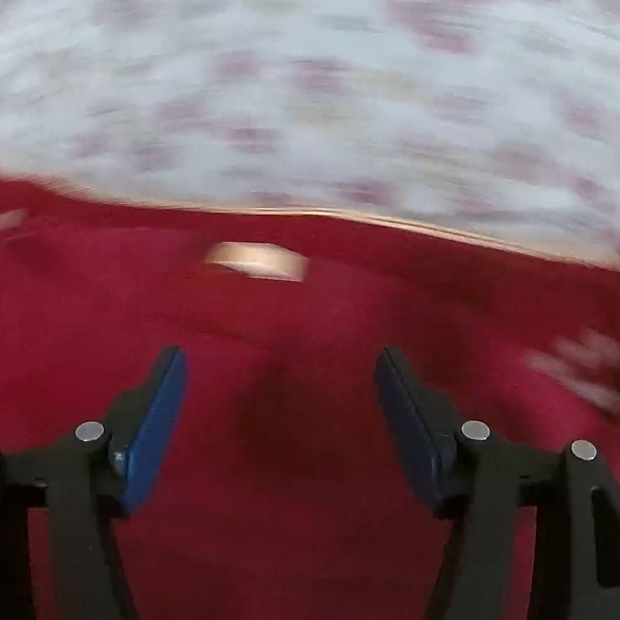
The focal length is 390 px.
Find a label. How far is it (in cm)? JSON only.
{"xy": [256, 260], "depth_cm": 25.1}
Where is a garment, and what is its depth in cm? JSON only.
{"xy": [335, 300], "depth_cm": 22.8}
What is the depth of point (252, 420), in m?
0.18
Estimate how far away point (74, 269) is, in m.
0.26
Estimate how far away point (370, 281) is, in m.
0.24
